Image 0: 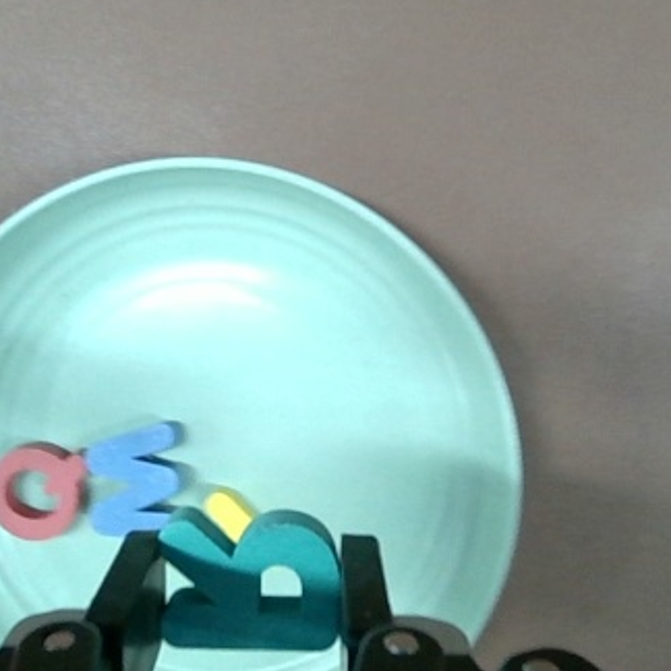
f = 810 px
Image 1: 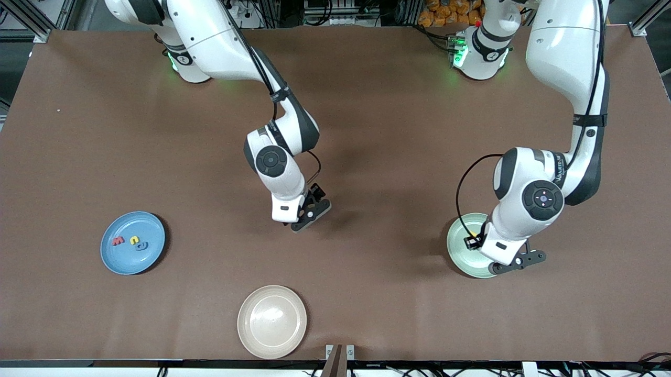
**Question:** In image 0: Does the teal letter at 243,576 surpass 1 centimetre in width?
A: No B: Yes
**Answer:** B: Yes

